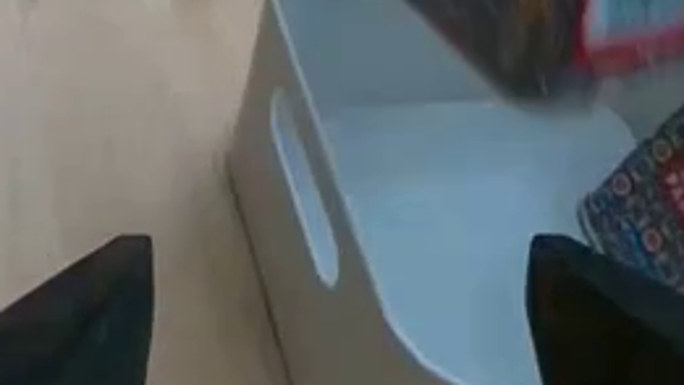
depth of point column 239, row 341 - 10.3 inches.
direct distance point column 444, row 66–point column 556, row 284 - 8.9 inches.
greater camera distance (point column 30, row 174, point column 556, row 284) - Point column 30, row 174.
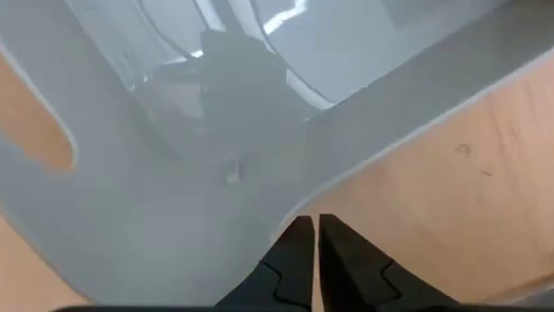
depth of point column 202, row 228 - 6.1 inches.
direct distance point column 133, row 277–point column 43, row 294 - 1.5 inches.
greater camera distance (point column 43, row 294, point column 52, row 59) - Point column 43, row 294.
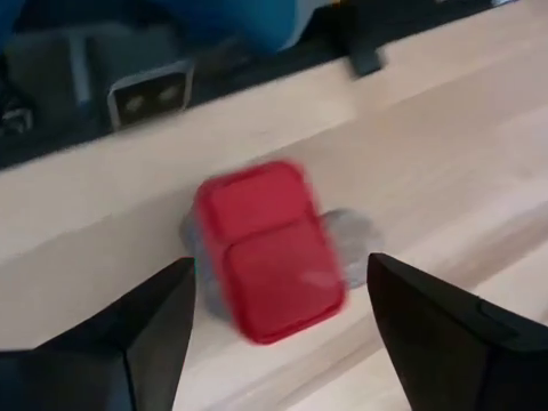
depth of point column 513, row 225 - 11.4 inches.
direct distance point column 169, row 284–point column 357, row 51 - 9.4 inches.
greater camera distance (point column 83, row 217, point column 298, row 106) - Point column 298, row 106.
